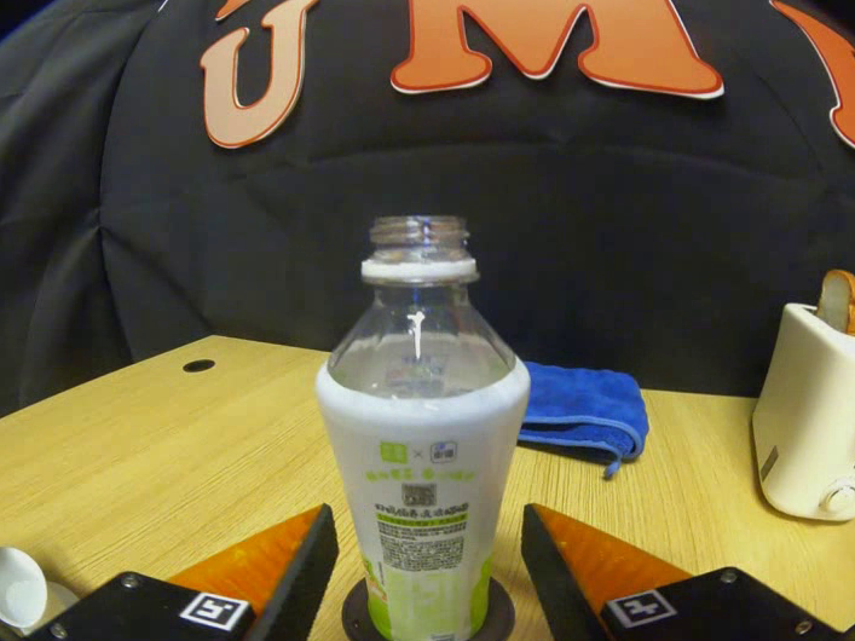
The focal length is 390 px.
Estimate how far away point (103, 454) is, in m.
0.286
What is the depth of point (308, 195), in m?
0.424
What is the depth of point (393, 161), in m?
0.365
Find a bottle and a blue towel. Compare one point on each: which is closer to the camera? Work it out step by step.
Bottle: pixel (423, 376), depth ~ 8.1 cm
Blue towel: pixel (584, 400), depth ~ 31.2 cm
Compare the depths: 8.1 < 31.2
Closer: bottle
